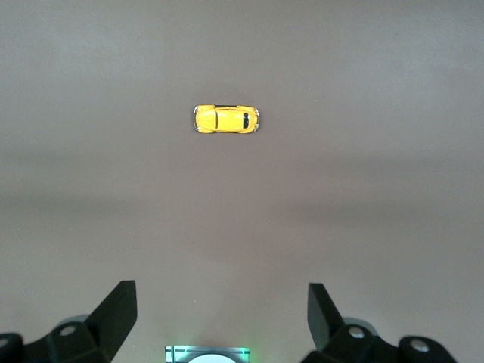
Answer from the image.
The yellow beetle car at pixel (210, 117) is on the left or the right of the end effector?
left
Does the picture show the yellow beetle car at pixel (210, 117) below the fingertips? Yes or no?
No
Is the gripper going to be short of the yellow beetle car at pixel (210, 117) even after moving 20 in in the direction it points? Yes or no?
No
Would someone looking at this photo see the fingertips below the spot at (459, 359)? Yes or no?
No
